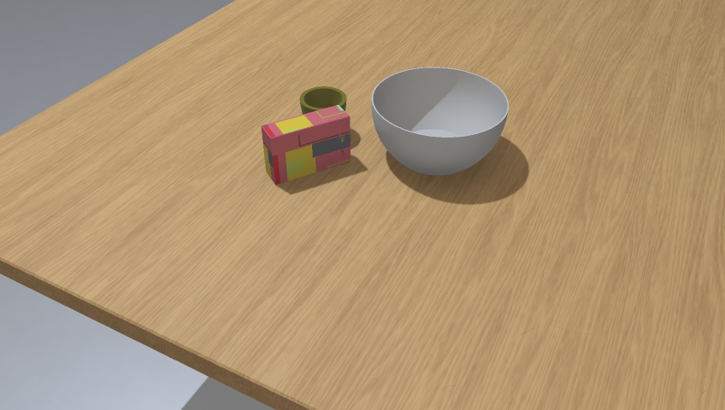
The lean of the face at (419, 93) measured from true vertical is 17 deg.
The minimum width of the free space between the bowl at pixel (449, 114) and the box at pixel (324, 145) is 2.7 centimeters.
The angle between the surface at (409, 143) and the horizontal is 85 deg.
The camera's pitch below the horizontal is 40 deg.
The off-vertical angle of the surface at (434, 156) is 13 deg.
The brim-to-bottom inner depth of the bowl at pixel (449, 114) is 7.2 centimeters.
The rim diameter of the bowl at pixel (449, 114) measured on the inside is 15.4 centimeters.
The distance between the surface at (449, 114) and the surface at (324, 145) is 18.1 centimeters.
